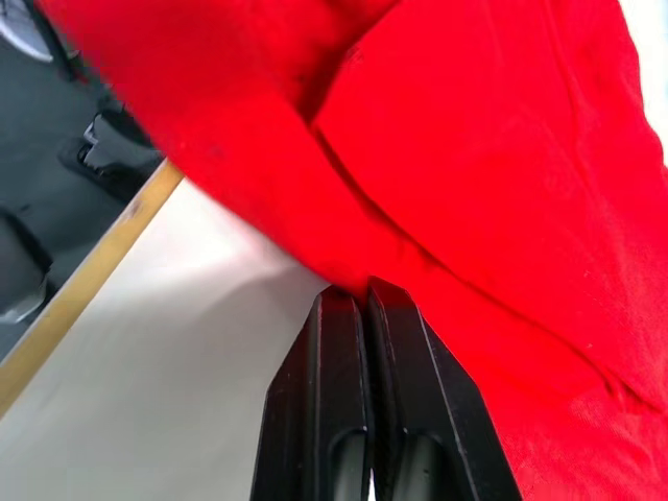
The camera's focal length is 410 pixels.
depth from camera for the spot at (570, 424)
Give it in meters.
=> 0.124
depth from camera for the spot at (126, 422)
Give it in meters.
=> 0.082
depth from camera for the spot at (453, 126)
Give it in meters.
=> 0.112
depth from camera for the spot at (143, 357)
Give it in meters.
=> 0.085
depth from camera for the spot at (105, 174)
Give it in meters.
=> 0.758
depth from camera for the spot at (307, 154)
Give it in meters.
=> 0.089
